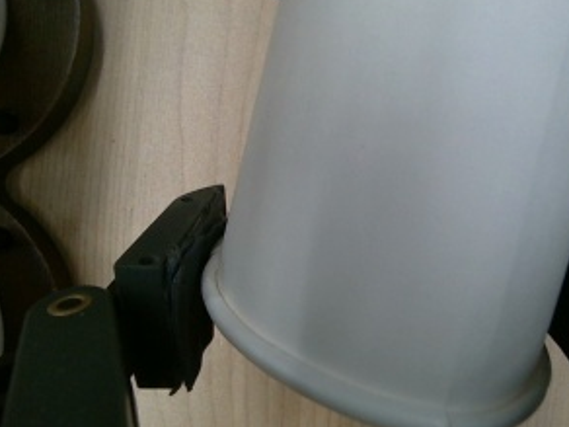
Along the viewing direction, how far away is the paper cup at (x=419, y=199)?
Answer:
0.050 meters.
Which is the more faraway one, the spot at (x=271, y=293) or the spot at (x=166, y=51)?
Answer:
The spot at (x=166, y=51).
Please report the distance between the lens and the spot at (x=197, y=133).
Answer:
0.152 meters.
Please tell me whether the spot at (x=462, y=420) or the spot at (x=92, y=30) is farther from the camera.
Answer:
The spot at (x=92, y=30).
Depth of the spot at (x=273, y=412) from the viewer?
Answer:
0.150 meters.
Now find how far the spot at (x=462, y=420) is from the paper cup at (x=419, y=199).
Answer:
0.031 meters.
